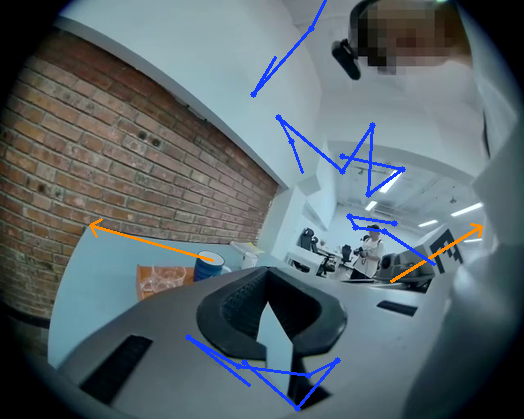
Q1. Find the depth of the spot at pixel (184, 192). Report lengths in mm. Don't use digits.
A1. five hundred seventy-nine millimetres

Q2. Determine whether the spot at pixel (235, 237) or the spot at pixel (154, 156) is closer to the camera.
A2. the spot at pixel (154, 156)

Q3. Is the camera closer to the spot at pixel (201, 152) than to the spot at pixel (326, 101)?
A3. yes

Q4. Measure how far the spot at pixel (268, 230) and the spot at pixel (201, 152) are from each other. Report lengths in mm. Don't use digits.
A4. eight hundred eighty-seven millimetres

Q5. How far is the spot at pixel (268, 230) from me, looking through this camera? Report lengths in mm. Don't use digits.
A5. one thousand two hundred three millimetres

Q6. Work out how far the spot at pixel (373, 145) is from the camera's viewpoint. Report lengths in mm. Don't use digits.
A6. nine hundred twenty-four millimetres

